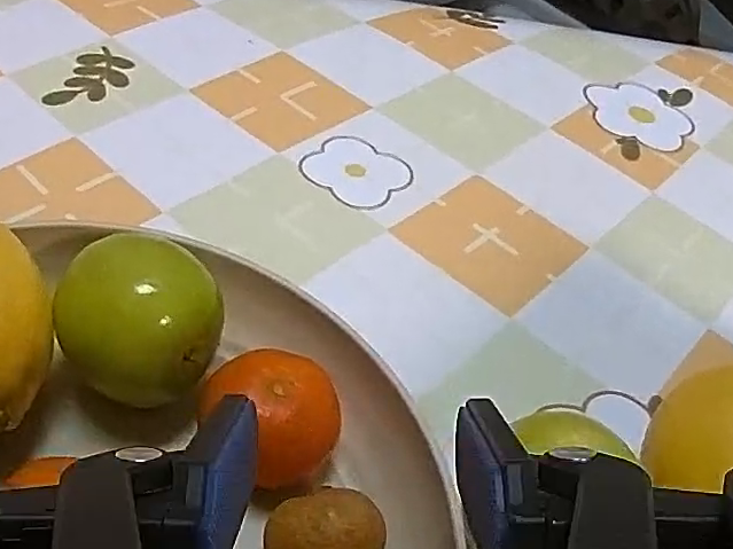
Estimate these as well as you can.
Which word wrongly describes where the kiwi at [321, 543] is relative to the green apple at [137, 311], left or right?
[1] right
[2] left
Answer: 2
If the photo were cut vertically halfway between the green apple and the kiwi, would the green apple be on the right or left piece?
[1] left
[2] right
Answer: 1
